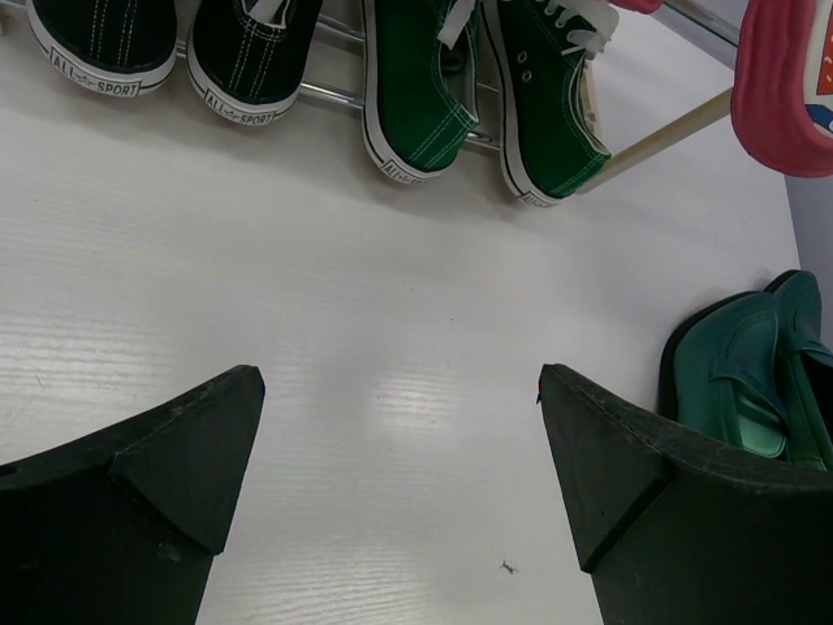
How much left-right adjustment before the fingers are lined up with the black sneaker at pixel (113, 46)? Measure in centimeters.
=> 14 cm to the left, more or less.
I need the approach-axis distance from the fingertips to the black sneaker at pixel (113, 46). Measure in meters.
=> Roughly 0.17 m.
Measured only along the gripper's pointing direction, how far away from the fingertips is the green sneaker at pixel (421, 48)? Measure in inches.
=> Close to 10 in.
